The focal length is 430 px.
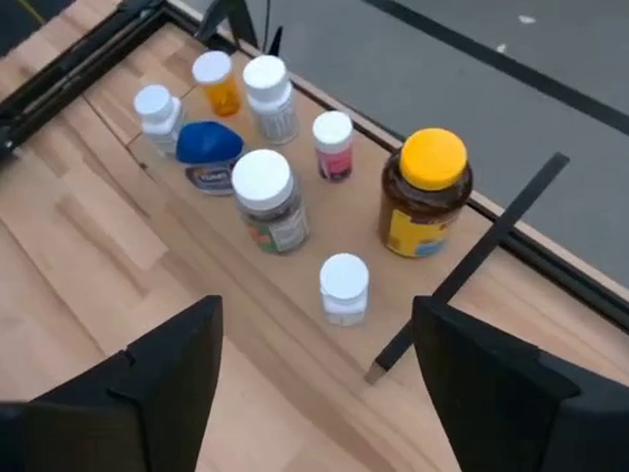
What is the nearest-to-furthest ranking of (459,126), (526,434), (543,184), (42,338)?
(526,434)
(543,184)
(42,338)
(459,126)

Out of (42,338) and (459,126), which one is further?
(459,126)

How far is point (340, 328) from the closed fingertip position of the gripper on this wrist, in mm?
318

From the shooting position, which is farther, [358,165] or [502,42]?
[502,42]

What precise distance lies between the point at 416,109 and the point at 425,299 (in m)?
1.570

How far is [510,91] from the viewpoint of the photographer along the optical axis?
156.0cm

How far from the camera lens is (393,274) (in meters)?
0.433

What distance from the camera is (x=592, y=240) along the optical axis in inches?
51.92

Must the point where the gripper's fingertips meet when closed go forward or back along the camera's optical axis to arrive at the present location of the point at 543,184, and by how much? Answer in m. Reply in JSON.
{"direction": "forward", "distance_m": 0.198}

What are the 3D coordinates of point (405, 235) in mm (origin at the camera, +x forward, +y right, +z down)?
(388, 80, -1)

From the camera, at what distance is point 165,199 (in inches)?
21.50

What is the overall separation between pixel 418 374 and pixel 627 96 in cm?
154.9

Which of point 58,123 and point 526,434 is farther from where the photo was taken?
point 58,123

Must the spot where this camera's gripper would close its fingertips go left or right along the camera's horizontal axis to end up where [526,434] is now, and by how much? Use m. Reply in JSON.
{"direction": "right", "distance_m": 0.031}

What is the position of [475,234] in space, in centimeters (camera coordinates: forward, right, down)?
(44.1, 16.0, -0.2)

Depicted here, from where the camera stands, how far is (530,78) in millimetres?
1575

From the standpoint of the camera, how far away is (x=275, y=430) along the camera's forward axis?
0.427m

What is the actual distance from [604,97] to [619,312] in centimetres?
139.1

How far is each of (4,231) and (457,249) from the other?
578 mm

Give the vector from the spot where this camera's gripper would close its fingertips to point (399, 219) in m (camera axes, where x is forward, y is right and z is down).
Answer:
(0.257, 0.068, -0.033)

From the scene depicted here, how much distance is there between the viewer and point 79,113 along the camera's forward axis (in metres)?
0.619

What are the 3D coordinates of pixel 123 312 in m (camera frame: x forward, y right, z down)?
(0.490, -0.227, 0.091)

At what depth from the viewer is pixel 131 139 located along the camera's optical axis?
1.746 ft

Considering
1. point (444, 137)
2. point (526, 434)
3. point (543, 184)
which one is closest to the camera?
point (526, 434)

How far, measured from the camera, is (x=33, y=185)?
0.575 meters

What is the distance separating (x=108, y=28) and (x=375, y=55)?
48.18 inches

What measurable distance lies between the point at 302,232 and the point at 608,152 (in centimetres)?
140.5
